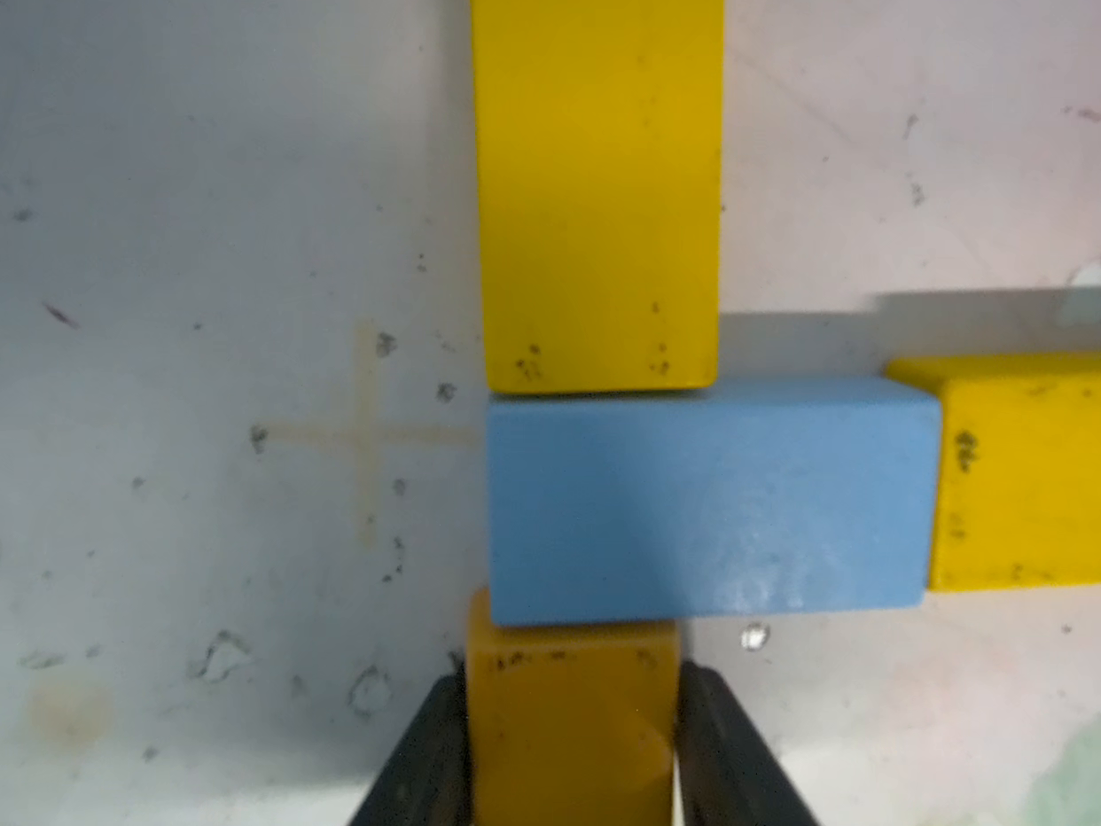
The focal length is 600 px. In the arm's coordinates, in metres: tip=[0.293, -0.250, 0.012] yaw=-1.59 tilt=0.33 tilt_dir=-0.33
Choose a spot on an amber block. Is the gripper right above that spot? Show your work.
Amber block: at (573, 739)
Going straight down, the gripper lands at: (579, 675)
Error right in the picture ≈ -0.002 m
Error up in the picture ≈ 0.003 m
Picture right, in the arm's axes = (cos(yaw), sin(yaw)) = (cos(-1.59), sin(-1.59)) = (-0.019, -1.000)
Picture up, in the arm's axes = (-sin(yaw), cos(yaw)) = (1.000, -0.019)
Move = error right * picture right + error up * picture up = -0.002 * (-0.019, -1.000) + 0.003 * (1.000, -0.019) = (0.003, 0.002) m
New position = tip + move = (0.293, -0.250) + (0.003, 0.002) = (0.296, -0.248) m
Length of the move = sqrt(0.003^2 + 0.002^2) = 0.004 m
Lined up (within 0.02 m)? 0.004 < 0.02, so yes
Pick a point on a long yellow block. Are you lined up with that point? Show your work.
Long yellow block: at (596, 77)
Going straight down, the gripper lands at: (579, 675)
Error right in the picture ≈ 0.000 m
Error up in the picture ≈ 0.082 m
Picture right, in the arm's axes = (cos(yaw), sin(yaw)) = (cos(-1.59), sin(-1.59)) = (-0.019, -1.000)
Picture up, in the arm's axes = (-sin(yaw), cos(yaw)) = (1.000, -0.019)
Move = error right * picture right + error up * picture up = 0.000 * (-0.019, -1.000) + 0.082 * (1.000, -0.019) = (0.082, -0.002) m
New position = tip + move = (0.293, -0.250) + (0.082, -0.002) = (0.375, -0.252) m
Length of the move = sqrt(0.082^2 + (-0.002)^2) = 0.082 m
Lined up (within 0.02 m)? 0.082 >= 0.02, so no
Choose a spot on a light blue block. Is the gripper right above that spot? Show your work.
Light blue block: at (706, 500)
Going straight down, the gripper lands at: (579, 675)
Error right in the picture ≈ 0.014 m
Error up in the picture ≈ 0.034 m
Picture right, in the arm's axes = (cos(yaw), sin(yaw)) = (cos(-1.59), sin(-1.59)) = (-0.019, -1.000)
Picture up, in the arm's axes = (-sin(yaw), cos(yaw)) = (1.000, -0.019)
Move = error right * picture right + error up * picture up = 0.014 * (-0.019, -1.000) + 0.034 * (1.000, -0.019) = (0.034, -0.015) m
New position = tip + move = (0.293, -0.250) + (0.034, -0.015) = (0.327, -0.265) m
Length of the move = sqrt(0.034^2 + (-0.015)^2) = 0.037 m
Lined up (within 0.02 m)? 0.037 >= 0.02, so no
